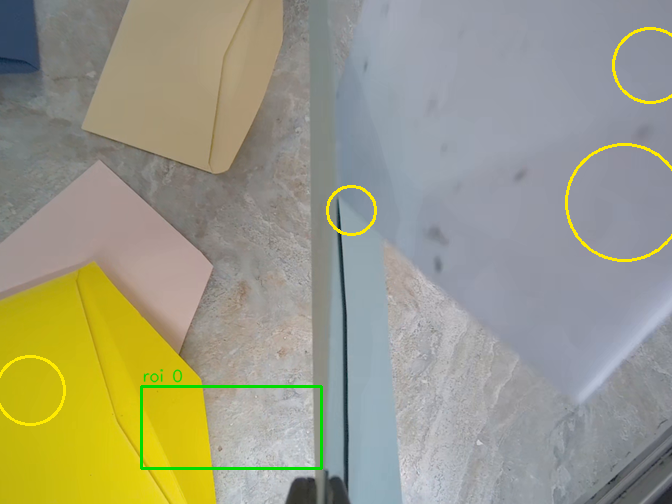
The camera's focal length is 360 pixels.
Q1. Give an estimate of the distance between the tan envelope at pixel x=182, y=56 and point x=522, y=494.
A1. 50.9 cm

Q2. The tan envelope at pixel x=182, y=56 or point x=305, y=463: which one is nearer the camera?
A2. That would be point x=305, y=463.

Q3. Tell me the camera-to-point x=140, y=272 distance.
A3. Approximately 28.7 cm.

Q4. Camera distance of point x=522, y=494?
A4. Maybe 34.9 cm.

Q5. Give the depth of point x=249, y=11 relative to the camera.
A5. It's about 37.4 cm away.

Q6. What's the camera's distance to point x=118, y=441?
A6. Around 25.2 cm.

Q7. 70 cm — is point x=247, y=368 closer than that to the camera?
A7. yes

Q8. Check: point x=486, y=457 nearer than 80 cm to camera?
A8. yes

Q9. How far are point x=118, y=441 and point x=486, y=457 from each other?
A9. approx 32.7 cm

